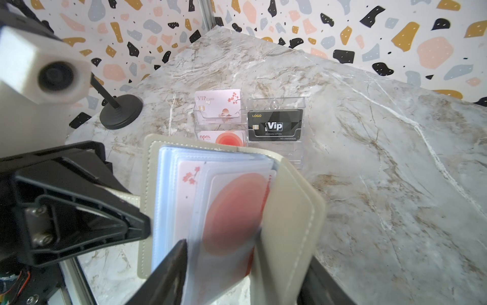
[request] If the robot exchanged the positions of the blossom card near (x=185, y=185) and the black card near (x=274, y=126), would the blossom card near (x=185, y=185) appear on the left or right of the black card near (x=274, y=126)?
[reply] right
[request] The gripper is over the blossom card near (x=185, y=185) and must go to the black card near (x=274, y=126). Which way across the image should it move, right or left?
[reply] right
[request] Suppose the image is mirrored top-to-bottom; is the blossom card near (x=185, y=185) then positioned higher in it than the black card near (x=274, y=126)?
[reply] yes
